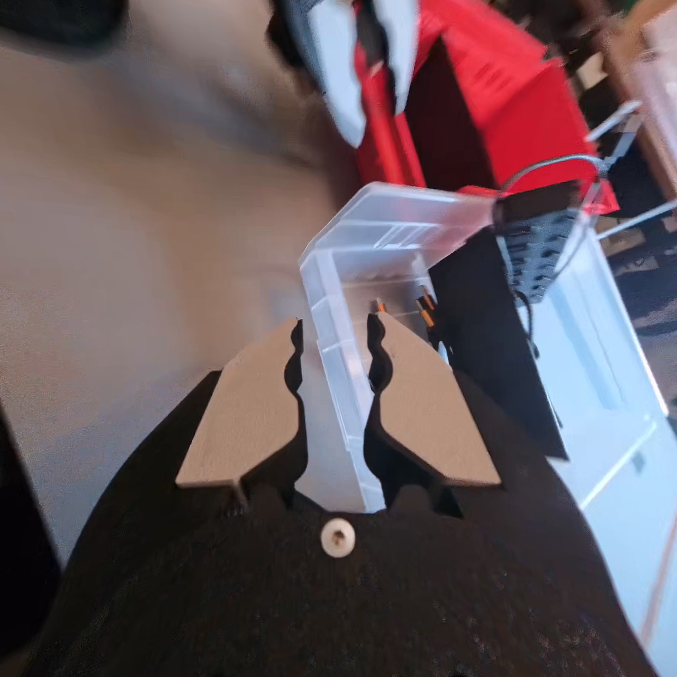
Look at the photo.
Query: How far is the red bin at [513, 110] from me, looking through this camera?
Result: 39 centimeters
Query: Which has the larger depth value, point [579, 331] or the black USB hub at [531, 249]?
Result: point [579, 331]
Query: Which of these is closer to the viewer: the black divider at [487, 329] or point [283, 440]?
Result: point [283, 440]
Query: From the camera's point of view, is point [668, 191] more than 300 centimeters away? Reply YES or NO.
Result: NO
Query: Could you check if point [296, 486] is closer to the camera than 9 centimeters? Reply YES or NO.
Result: NO
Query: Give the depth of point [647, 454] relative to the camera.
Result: 44 centimeters
